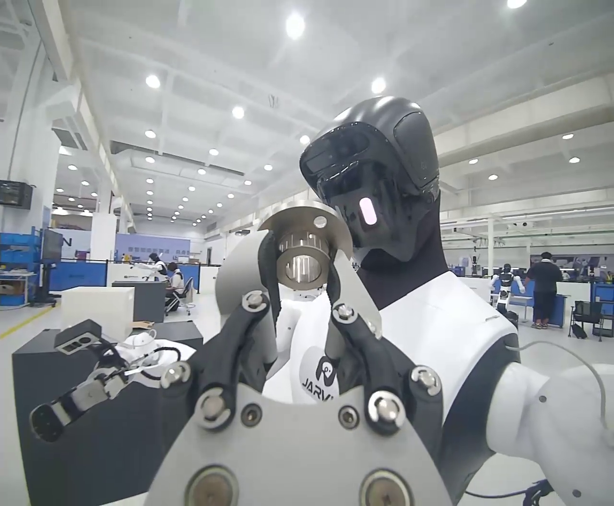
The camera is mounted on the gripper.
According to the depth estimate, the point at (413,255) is 13 inches from the camera.
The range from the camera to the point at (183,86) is 190 inches.
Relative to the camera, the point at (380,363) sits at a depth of 3 inches.
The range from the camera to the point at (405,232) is 12 inches.
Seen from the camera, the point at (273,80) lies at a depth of 185 inches.
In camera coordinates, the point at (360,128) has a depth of 10 inches.
